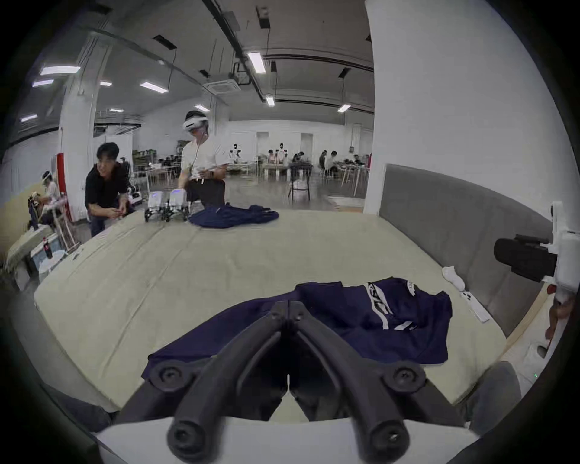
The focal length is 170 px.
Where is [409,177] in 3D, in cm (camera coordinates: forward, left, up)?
(77.7, -66.6, 31.0)

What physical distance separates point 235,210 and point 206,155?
77.6cm

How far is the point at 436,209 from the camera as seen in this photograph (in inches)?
23.43

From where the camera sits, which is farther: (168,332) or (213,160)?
(213,160)

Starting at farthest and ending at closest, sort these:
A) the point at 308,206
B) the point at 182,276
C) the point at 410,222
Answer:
the point at 308,206, the point at 410,222, the point at 182,276

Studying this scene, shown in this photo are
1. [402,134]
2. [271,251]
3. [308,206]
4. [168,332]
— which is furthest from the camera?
[308,206]

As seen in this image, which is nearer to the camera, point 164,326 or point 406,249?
point 164,326

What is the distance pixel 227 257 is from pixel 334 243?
17.14 inches

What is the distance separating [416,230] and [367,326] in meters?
0.692

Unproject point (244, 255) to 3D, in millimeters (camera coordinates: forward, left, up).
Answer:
(598, 163, -82)

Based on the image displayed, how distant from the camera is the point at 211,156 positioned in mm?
1291

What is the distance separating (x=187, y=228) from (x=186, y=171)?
843 mm

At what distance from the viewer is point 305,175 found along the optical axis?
129.04 inches

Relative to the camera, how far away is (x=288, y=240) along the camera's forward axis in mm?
724

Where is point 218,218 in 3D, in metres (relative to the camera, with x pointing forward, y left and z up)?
(0.818, 0.362, 0.072)

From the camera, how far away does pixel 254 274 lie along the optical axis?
0.508 meters

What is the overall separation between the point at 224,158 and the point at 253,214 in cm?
78.1

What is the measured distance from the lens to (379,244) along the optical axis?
72.1 cm

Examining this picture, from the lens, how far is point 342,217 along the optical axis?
1.039 meters

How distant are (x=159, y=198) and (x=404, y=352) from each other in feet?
4.254

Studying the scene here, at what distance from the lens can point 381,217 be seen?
3.618 ft

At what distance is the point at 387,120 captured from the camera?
1062 millimetres

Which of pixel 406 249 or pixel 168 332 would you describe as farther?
pixel 406 249
